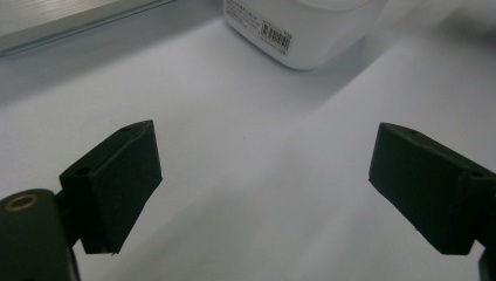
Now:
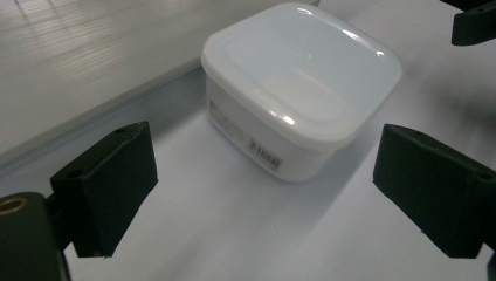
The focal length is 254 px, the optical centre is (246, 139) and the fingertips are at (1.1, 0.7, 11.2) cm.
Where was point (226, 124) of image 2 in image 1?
[241, 15]
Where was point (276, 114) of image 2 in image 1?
out of view
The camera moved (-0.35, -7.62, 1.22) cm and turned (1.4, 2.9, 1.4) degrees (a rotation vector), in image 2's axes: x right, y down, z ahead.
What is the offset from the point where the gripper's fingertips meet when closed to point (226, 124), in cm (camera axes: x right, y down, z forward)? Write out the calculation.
Match in image 1: (241, 15)
Lens distortion: small
With the camera's turn undone = (241, 15) rotated by (-1.4, -2.9, -1.4) degrees = (225, 23)
Parallax in y = 23 - 124 = -101 px
Pixels from centre = 23 - 139 = -116 px
Depth = (focal length × move down - pixels from centre × move ahead) / parallax = (254 × (-7.62) - (-116) × 1.22) / (-101) = (-1935.48 - (-141.52)) / (-101) = -1793.96 / (-101) = 17.8 cm
Right of the camera = (x - centre x) × depth / focal length = (226 - 246) × 17.8 / 254 = -1.4 cm
Down from the camera = (y - centre y) × depth / focal length = (124 - 139) × 17.8 / 254 = -1.1 cm
From the fingertips = (right, down, depth) - fingertips = (-1.4, -1.1, 17.8) - (1.1, 0.7, 11.2) = (-2.5, -1.8, 6.6) cm
Between the fingers? no
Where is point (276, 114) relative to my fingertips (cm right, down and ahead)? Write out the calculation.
Match in image 1: out of view, so can't triangulate
Estimated depth ≈ 13.8 cm
Right of the camera = (x - centre x) × depth / focal length = (276 - 246) × 13.8 / 254 = 1.6 cm
Down from the camera = (y - centre y) × depth / focal length = (114 - 139) × 13.8 / 254 = -1.4 cm
From the fingertips = (right, down, depth) - fingertips = (1.6, -1.4, 13.8) - (1.1, 0.7, 11.2) = (0.5, -2.1, 2.6) cm
Between the fingers? no
